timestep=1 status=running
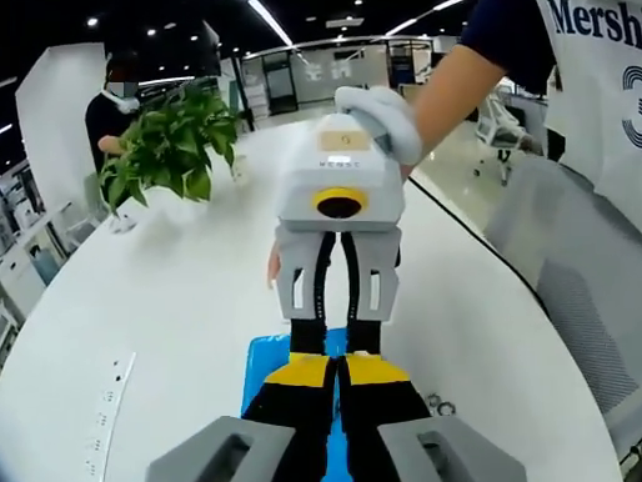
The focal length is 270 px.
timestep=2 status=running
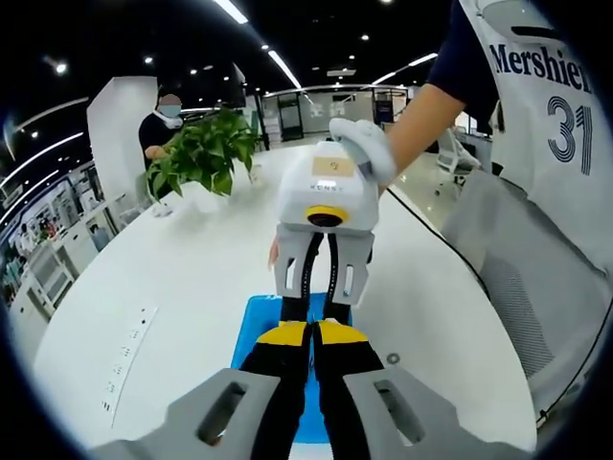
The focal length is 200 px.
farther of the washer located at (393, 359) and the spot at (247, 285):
spot at (247, 285)
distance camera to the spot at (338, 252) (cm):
16.7
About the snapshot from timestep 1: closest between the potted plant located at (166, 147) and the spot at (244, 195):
potted plant located at (166, 147)
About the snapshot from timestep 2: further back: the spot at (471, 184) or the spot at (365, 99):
spot at (365, 99)
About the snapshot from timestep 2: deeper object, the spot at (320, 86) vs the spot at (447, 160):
spot at (320, 86)
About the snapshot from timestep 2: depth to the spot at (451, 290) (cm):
24.9
